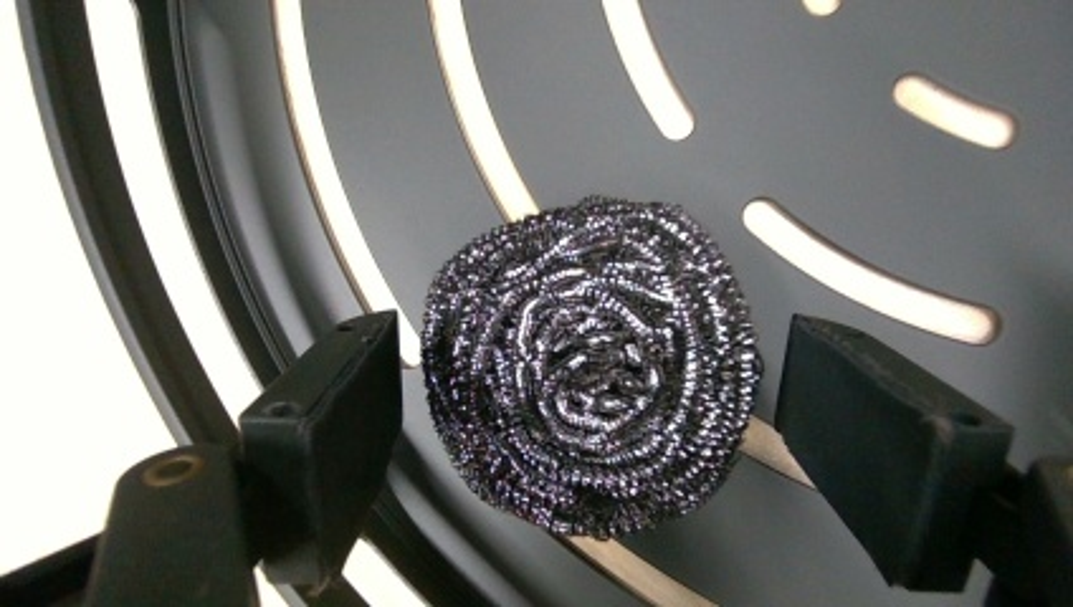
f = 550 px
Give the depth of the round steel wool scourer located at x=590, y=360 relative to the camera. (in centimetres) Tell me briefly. Roughly 9.9 cm.
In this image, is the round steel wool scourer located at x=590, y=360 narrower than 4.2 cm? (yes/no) No.
